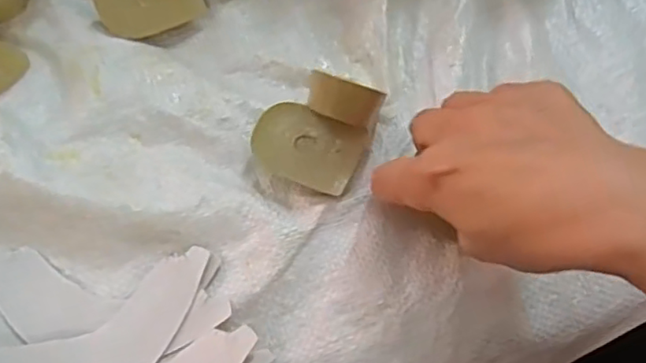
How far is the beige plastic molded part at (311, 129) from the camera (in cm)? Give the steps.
Edges: (334, 75), (297, 186)
Real size ≈ 6.1 cm
Size in the image = √((334 - 297)² + (186 - 75)²) = 117 px
Focal length ≈ 600 px
Distance = focal length × real size / size in the image = 600 × 6.1 / 117 = 31.3 cm
